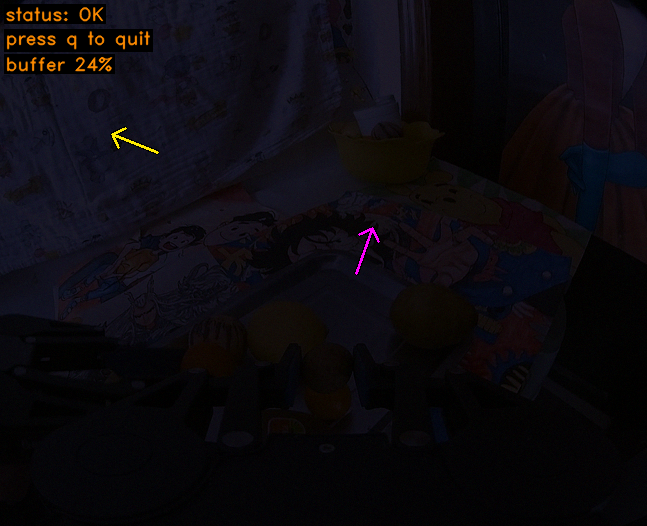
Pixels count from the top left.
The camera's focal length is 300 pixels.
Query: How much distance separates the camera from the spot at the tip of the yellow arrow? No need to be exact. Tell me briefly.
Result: 12 inches.
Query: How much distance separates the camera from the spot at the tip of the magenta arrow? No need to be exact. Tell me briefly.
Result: 17 inches from the camera.
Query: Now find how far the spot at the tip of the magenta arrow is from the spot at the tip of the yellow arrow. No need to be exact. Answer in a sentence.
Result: The distance is about 16 inches.
